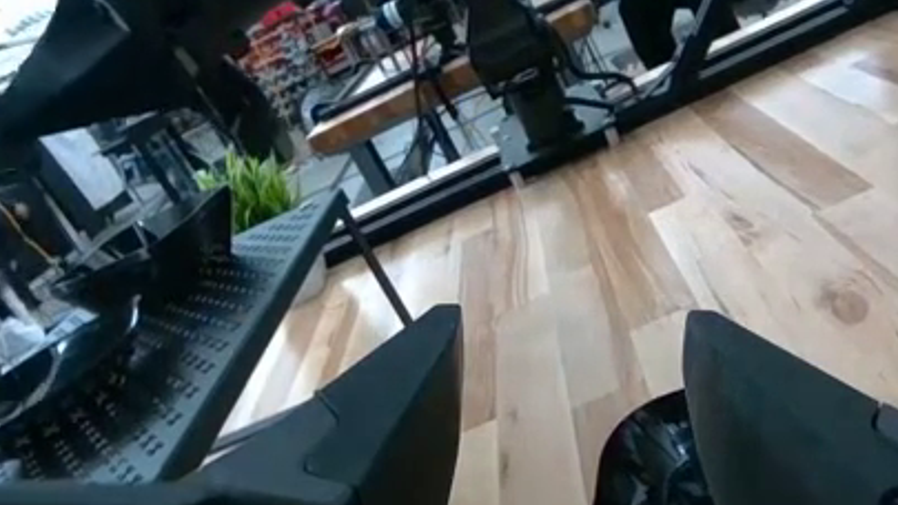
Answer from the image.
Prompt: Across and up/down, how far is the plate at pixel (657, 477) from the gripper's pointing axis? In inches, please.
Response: right: 2 inches, then down: 6 inches

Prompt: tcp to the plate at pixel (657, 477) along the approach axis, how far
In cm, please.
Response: 15 centimetres

